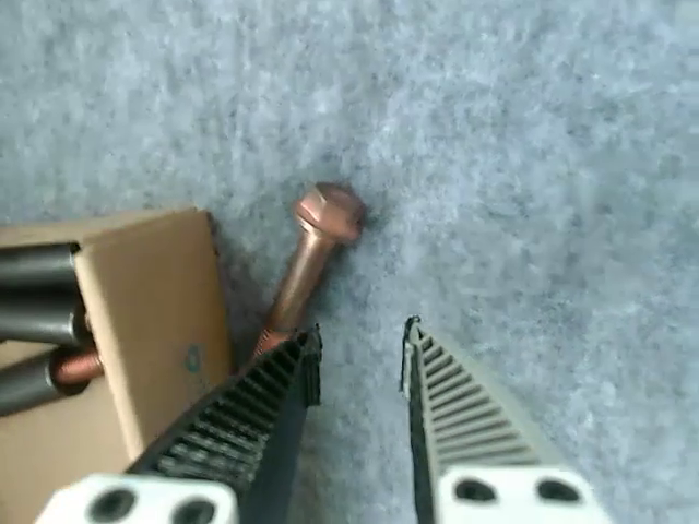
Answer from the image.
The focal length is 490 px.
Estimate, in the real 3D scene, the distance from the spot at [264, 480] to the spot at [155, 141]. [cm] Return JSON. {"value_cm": 10.7}
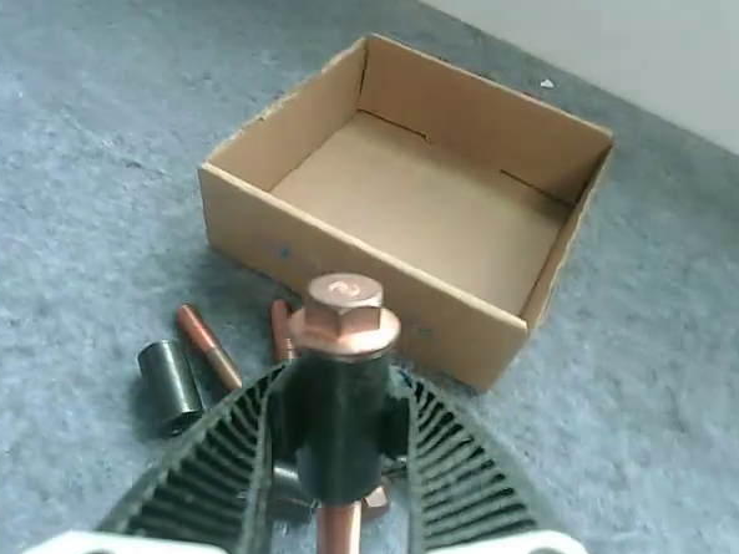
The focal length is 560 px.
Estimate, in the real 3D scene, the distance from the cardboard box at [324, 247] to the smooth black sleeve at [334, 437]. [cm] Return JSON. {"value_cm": 12.8}
